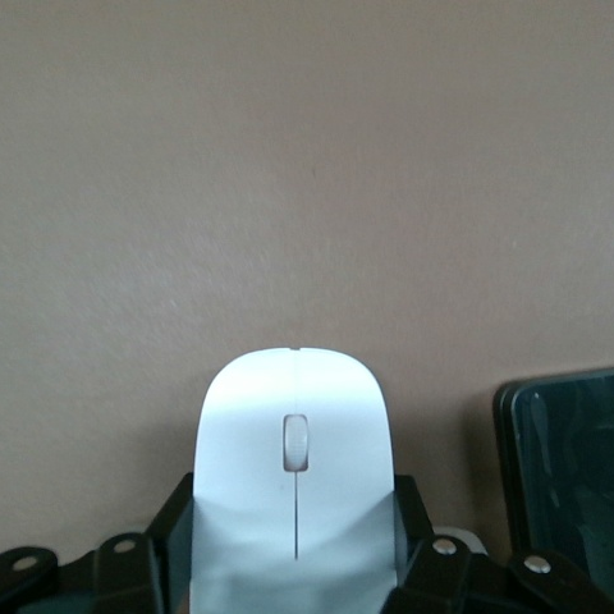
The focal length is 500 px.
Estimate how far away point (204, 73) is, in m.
0.182
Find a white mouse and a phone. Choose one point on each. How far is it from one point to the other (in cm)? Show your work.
White mouse: pixel (292, 536), depth ~ 13.4 cm
Phone: pixel (613, 470), depth ~ 16.6 cm
Gap in the image plane ~ 10.6 cm
Depth gap = 16.6 - 13.4 = 3.2 cm
Total distance = sqrt(gap in the image plane**2 + depth gap**2) = sqrt(10.6**2 + 3.2**2) = 11.1 cm
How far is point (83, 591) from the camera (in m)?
0.105
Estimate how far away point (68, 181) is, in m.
0.173
